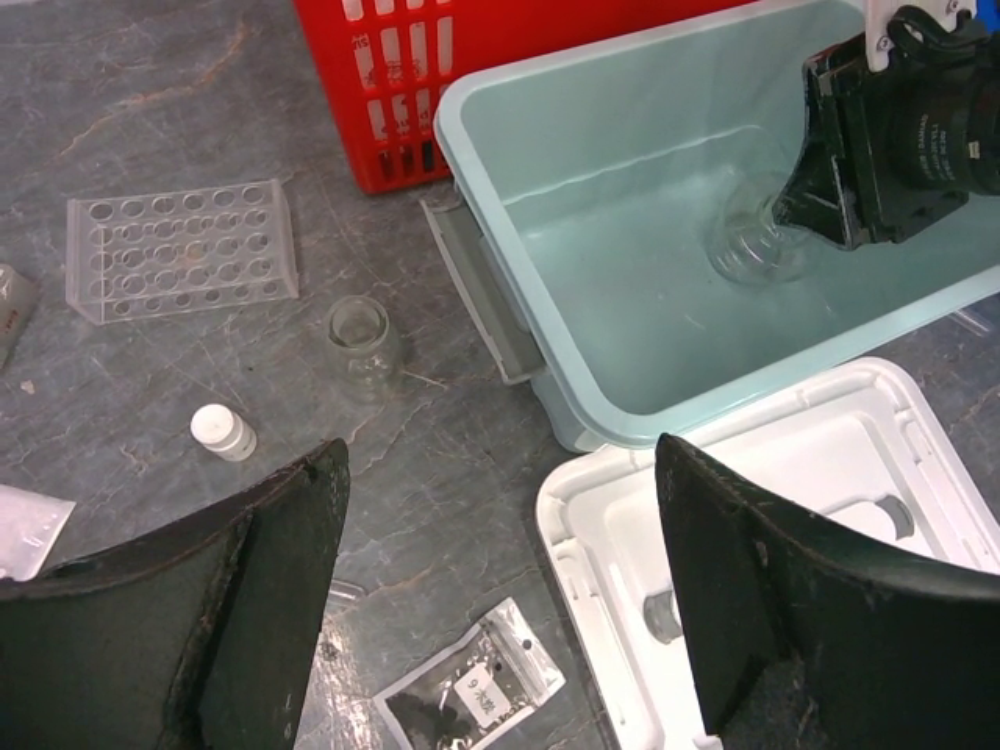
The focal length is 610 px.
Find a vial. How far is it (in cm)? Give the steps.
Pixel: (221, 428)
Edges: (212, 450), (235, 415)
Size in pixels = sqrt((235 - 212)**2 + (450 - 415)**2) = 42 px
Actual size ~ 2.4 cm
Depth = focal length * actual size / size in pixels = 610 * 2.4 / 42 = 34.9 cm
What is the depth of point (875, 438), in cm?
43.3
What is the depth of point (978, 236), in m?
0.352
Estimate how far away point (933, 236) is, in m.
0.378
